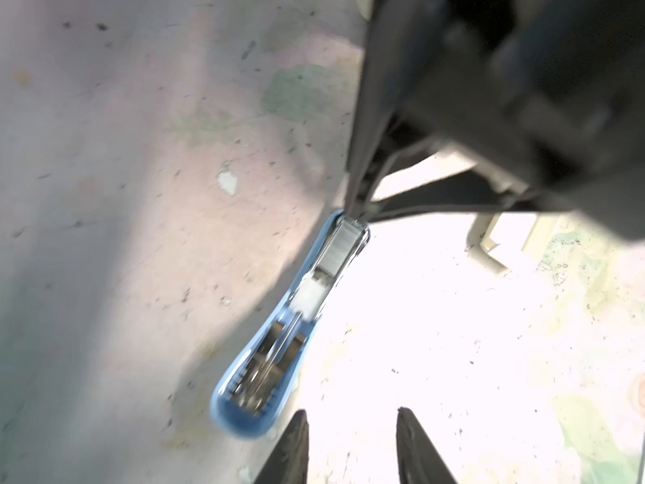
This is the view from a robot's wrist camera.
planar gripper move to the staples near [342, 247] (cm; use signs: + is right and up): (-0.3, +2.9)
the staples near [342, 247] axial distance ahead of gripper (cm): 7.2
